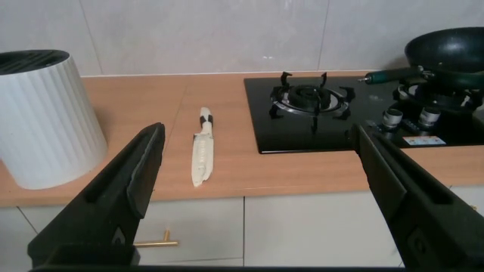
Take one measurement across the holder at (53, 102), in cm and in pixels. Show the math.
True size ≈ 23.4 cm
Opposite edges: (53, 50), (53, 187)
Size in the image = 187 − 50 = 137 px
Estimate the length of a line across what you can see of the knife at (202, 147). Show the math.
True size ≈ 3.9 cm
Opposite edges: (193, 147), (213, 147)
Size in the image = 213 − 193 = 20 px
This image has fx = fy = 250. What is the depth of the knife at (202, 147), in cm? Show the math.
Depth = focal length × true size / size in the image = 250 × 3.9 / 20 = 48.8 cm
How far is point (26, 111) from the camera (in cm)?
35.0
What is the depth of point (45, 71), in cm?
36.0
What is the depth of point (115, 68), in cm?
87.6
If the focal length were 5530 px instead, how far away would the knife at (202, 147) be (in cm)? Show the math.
Depth = focal length × true size / size in the image = 5530 × 3.9 / 20 = 1078.3 cm
